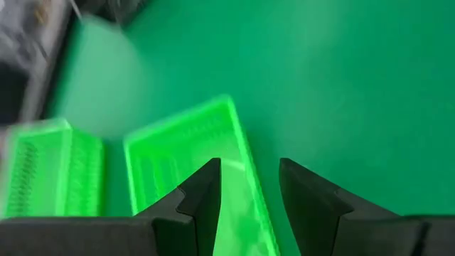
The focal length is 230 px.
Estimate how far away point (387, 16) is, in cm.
20.5
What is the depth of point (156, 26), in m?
0.31
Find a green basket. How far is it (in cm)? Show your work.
Pixel: (54, 164)
Endpoints: (6, 168), (102, 168)
Span in the image = 102 − 6 = 96 px
Actual span ≈ 12.6 cm
Distance = focal length × actual span / span in the image = 230 × 12.6 / 96 = 30.2 cm
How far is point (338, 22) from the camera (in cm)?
22.1
